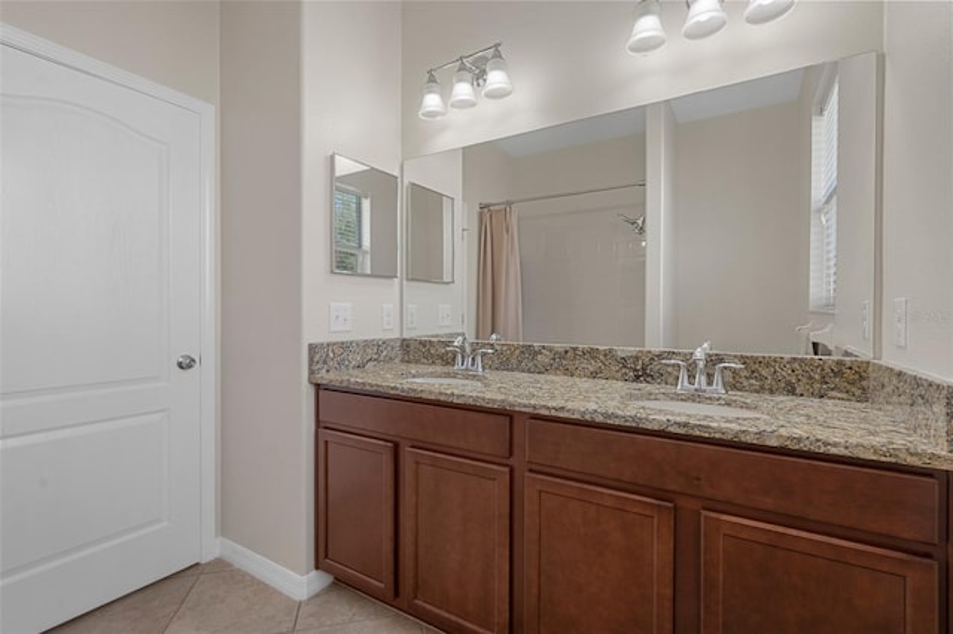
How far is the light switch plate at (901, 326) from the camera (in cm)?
120.6
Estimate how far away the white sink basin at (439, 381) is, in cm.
193.0
